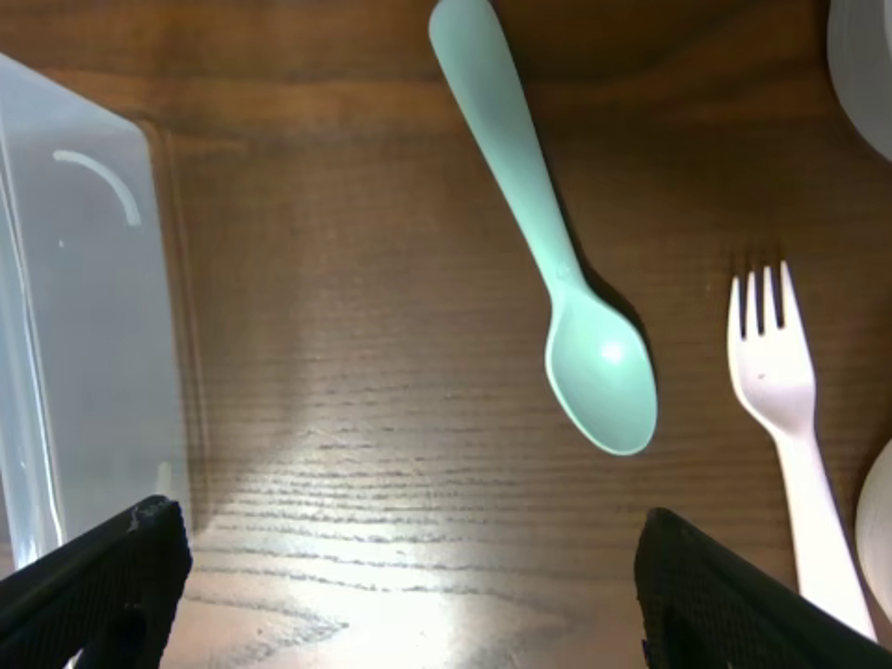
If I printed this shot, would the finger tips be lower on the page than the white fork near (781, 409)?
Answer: yes
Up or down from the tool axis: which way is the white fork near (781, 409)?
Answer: down
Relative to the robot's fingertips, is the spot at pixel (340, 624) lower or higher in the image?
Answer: lower
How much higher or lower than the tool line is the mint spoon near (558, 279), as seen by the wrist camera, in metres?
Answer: 0.005 meters up
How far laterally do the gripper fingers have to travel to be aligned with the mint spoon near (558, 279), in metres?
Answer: 0.050 meters right
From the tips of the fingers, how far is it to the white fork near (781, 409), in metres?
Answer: 0.166 meters
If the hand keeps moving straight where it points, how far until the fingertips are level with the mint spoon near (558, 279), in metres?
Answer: 0.116 meters
